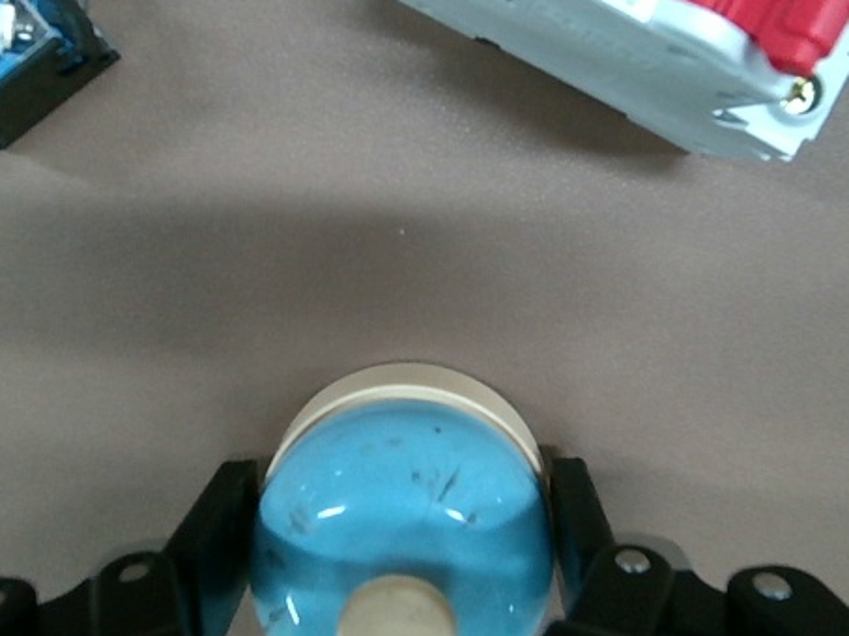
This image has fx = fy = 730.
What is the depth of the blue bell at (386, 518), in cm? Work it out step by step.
Actual span ≈ 5.4 cm
Opposite edges: (255, 518), (550, 518)
Span in pixels = 550 - 255 = 295 px
Distance from the camera = focal length × actual span / span in pixels = 730 × 5.4 / 295 = 13.4 cm
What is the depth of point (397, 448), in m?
0.127
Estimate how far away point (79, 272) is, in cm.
15.0
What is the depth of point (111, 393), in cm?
15.3
